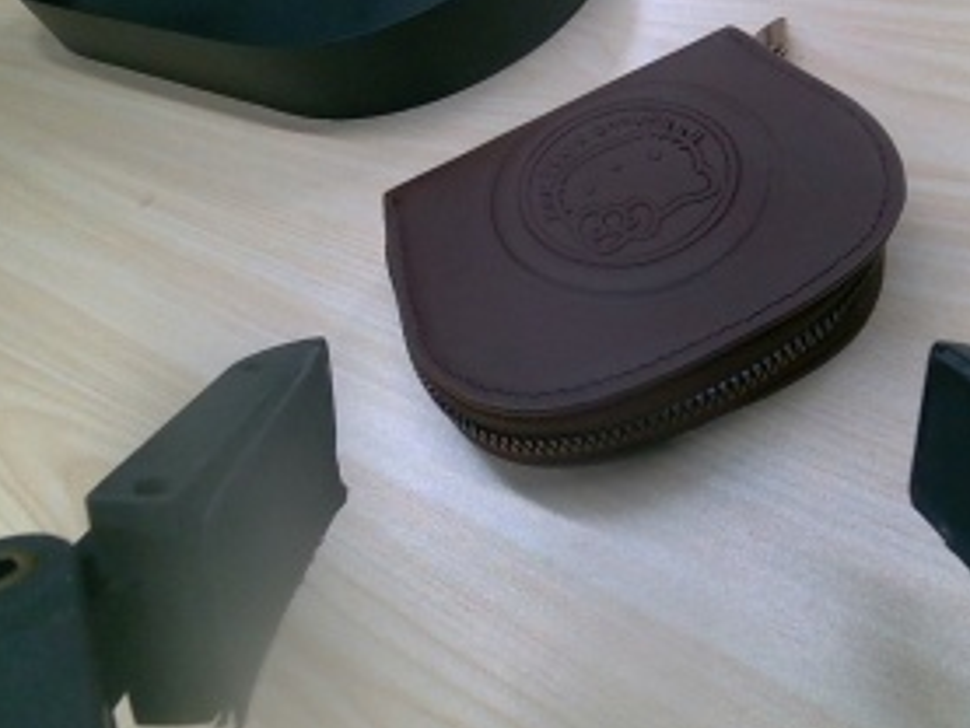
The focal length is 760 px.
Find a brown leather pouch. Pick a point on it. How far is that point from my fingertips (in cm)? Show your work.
Where the fingertips would meet: pixel (615, 376), depth: about 11.2 cm
Brown leather pouch: pixel (635, 253), depth: about 15.3 cm
Ahead = object depth - fingertip depth = 15.3 - 11.2 = 4.1 cm
Right of the fingertips: about 0.7 cm
Down from the fingertips: about -2.2 cm
Straight-line distance = sqrt(ahead^2 + right^2 + down^2) = sqrt(4.1^2 + 0.7^2 + (-2.2)^2) = 4.7 cm
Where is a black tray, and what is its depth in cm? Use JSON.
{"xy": [316, 12], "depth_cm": 29.1}
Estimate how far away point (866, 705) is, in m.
0.123
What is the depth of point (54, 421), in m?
0.210
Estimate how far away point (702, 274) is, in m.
0.146
